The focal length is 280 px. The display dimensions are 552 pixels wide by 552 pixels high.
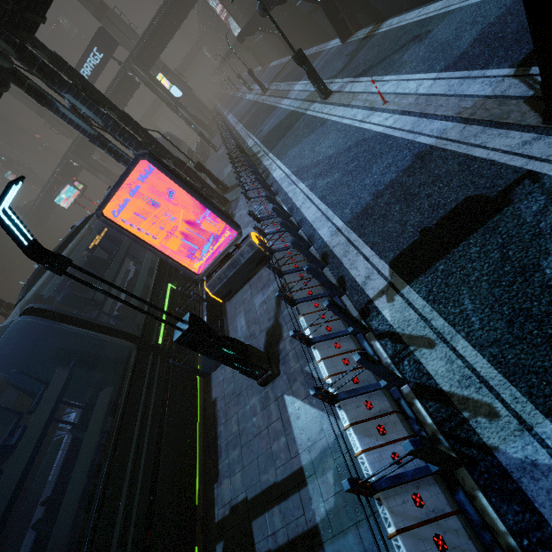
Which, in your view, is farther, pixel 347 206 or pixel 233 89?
pixel 233 89

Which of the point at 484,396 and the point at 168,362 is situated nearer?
the point at 484,396

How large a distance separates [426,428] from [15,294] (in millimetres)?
42799

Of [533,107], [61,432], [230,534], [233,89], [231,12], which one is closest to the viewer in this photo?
[230,534]

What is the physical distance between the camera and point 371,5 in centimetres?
1503

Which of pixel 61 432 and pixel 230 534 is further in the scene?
pixel 61 432

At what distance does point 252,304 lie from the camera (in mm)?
9035

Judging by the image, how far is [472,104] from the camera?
683 centimetres

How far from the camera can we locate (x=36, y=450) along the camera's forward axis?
5.57m

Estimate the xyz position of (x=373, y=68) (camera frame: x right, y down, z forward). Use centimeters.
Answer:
(424, -897, 1240)

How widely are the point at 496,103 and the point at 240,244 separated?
24.9ft

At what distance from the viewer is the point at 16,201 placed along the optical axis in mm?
73255

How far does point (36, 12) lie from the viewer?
1069 centimetres

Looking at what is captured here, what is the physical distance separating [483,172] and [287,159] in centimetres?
979

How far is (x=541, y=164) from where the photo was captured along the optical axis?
486cm

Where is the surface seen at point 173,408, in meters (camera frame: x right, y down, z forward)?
(-2.66, 3.45, 7.37)

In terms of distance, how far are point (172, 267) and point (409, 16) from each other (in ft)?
50.0

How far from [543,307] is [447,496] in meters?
2.72

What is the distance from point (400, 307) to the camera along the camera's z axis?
17.4 ft

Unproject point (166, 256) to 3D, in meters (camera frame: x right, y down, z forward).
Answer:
(-3.52, -0.62, 9.19)

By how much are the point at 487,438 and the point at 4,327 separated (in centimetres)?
2420

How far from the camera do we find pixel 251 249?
942cm

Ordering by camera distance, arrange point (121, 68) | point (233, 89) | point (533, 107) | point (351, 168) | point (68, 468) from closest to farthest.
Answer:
point (533, 107) → point (68, 468) → point (351, 168) → point (121, 68) → point (233, 89)
